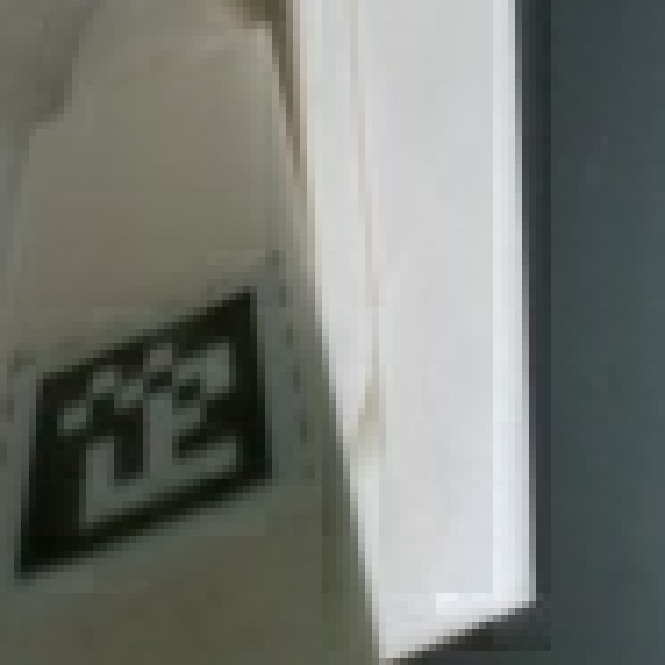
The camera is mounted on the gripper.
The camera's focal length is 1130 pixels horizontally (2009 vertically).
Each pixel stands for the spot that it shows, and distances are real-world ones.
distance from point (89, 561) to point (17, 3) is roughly 9.3 cm
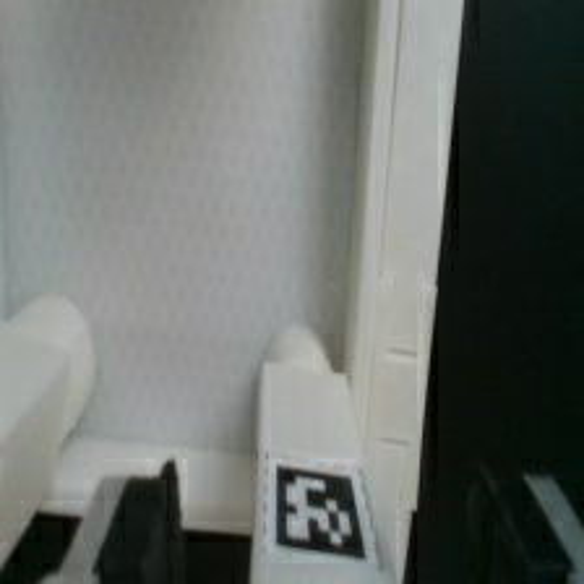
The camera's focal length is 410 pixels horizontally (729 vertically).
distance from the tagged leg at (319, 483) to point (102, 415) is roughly 11.6 cm
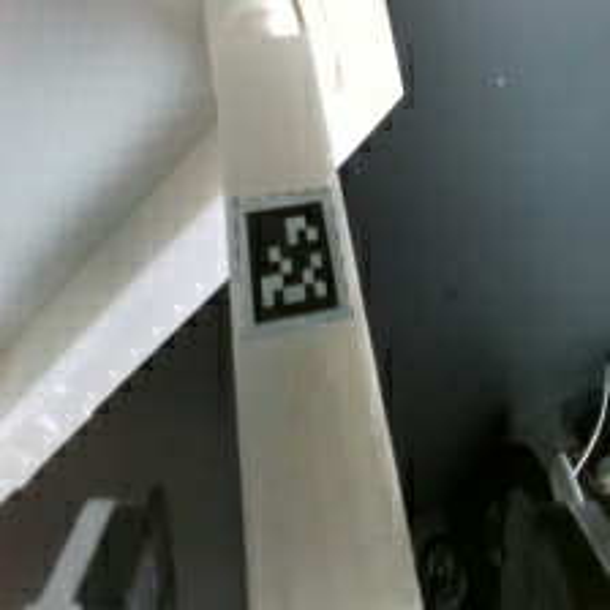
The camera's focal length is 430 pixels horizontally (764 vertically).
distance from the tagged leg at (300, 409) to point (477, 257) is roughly 24.9 cm
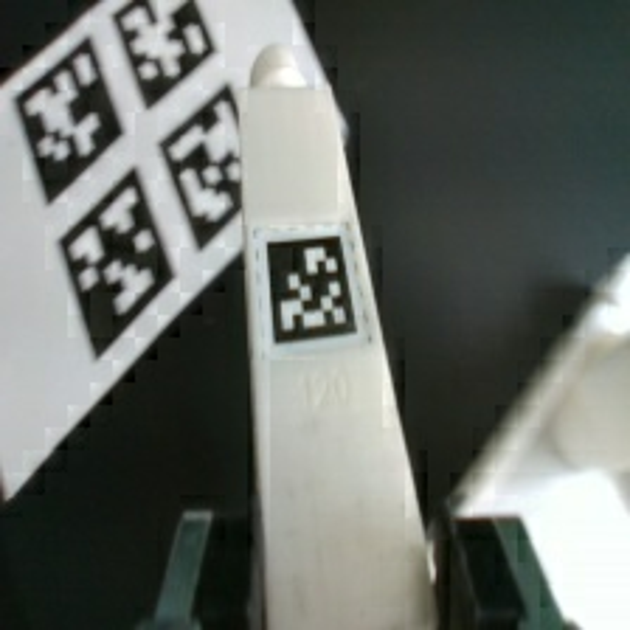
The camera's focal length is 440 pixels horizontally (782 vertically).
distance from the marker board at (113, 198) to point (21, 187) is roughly 5.1 cm
